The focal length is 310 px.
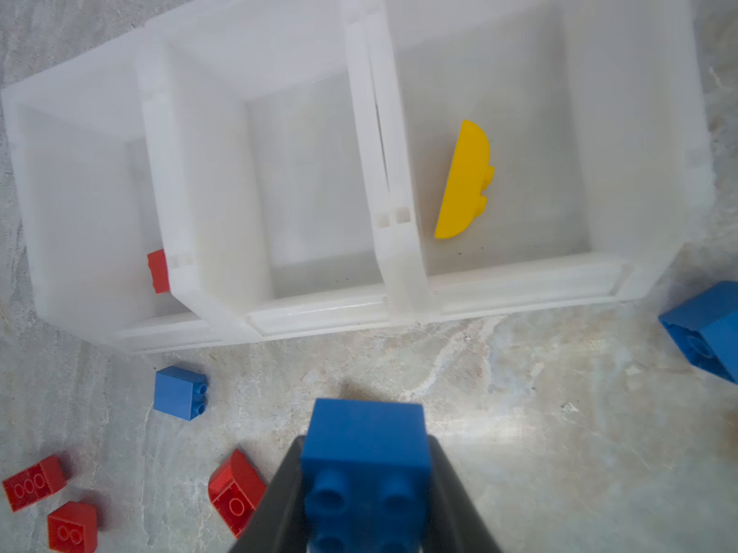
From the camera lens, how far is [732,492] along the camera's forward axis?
0.18 meters

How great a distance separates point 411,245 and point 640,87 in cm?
11.4

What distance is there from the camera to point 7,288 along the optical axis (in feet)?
1.07

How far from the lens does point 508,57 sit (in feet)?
0.64

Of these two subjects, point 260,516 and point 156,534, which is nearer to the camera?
point 260,516

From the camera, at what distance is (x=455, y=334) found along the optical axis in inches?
8.55

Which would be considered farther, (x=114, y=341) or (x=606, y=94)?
(x=114, y=341)

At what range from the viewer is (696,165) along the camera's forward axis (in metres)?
0.12

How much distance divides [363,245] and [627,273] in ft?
0.51

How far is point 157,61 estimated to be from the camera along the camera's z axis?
6.83 inches

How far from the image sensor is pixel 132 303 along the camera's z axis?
0.26 metres

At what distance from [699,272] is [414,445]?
8.36 inches

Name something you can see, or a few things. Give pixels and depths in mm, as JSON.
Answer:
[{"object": "small blue studded plastic brick", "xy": [365, 455], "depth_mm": 77}]

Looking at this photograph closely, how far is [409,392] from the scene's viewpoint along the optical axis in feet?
0.74

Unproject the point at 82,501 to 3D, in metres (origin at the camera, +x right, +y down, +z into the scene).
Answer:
(-0.288, 0.211, 0.314)

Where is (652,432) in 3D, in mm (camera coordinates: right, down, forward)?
(176, 90, 190)

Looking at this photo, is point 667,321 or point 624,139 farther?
point 667,321

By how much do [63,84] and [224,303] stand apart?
0.16m
